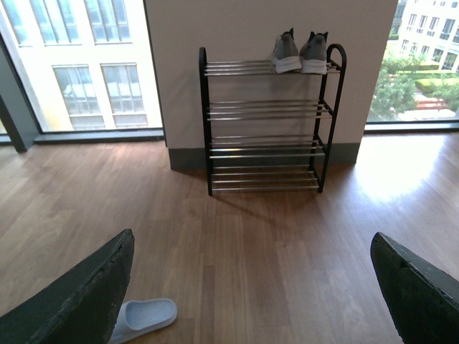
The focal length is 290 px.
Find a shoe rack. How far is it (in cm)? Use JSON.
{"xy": [302, 161], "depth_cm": 134.4}
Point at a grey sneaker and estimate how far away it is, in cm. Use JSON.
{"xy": [285, 60], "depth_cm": 91.7}
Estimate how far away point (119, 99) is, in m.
1.609
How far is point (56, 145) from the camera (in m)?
1.566
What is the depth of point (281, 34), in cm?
101.8
